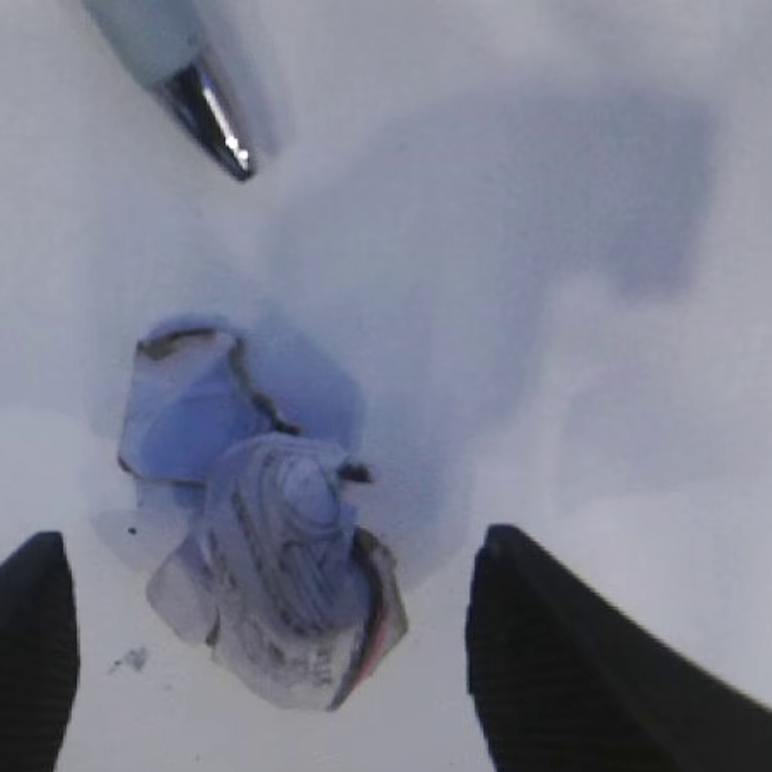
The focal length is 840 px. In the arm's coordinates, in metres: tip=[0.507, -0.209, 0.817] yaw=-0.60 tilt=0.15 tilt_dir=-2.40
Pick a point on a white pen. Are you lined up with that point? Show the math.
White pen: at (156, 35)
Spot straight below the gripper: (266, 553)
Error right in the image ≈ -0.014 m
Error up in the image ≈ 0.067 m
Image right, in the arm's axes = (cos(yaw), sin(yaw)) = (cos(-0.60), sin(-0.60)) = (0.825, -0.565)
Image up, in the arm's axes = (-sin(yaw), cos(yaw)) = (0.565, 0.825)
Move = error right × image right + error up × image up = -0.014 × (0.825, -0.565) + 0.067 × (0.565, 0.825) = (0.026, 0.063) m
Target = tip + move = (0.507, -0.209) + (0.026, 0.063) = (0.533, -0.146) m
Length of the move = √(0.026² + 0.063²) = 0.068 m
Lined up (within 0.02 m)? 0.068 ≥ 0.02, so no
